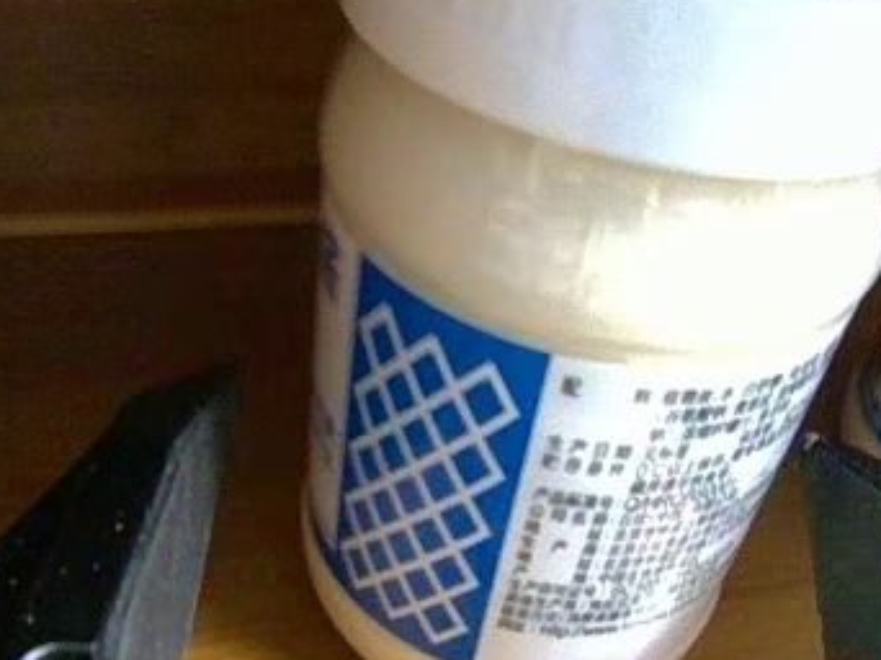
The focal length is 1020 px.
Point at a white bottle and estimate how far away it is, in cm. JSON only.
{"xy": [658, 50], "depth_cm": 8.1}
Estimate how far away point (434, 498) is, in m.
0.115
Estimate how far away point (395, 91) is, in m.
0.098
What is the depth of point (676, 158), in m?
0.086
